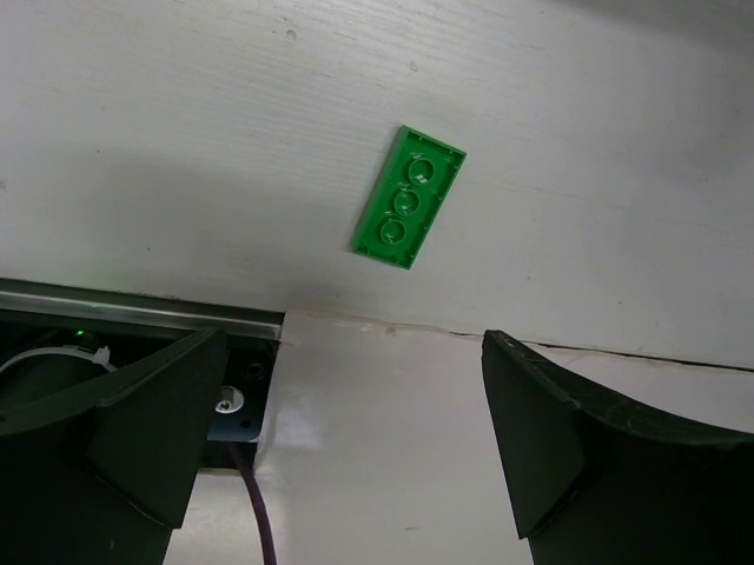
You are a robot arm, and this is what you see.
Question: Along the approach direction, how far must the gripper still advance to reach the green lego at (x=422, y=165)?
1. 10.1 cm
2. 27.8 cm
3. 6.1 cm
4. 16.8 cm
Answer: 1. 10.1 cm

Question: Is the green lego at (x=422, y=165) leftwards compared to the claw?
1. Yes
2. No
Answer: 2. No

